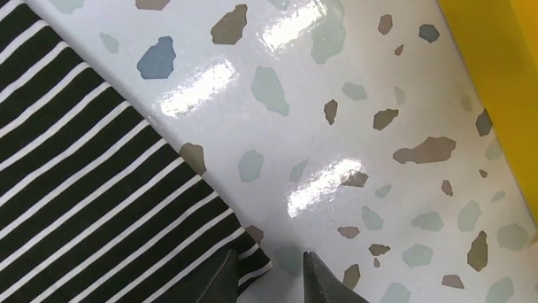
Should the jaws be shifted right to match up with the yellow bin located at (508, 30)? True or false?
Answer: true
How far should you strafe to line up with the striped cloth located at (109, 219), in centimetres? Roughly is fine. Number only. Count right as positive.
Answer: -7
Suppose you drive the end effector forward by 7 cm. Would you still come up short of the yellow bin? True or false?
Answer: false
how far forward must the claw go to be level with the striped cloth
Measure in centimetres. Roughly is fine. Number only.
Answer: 1
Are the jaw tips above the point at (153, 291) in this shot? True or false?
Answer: true
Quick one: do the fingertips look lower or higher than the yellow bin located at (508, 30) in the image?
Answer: lower
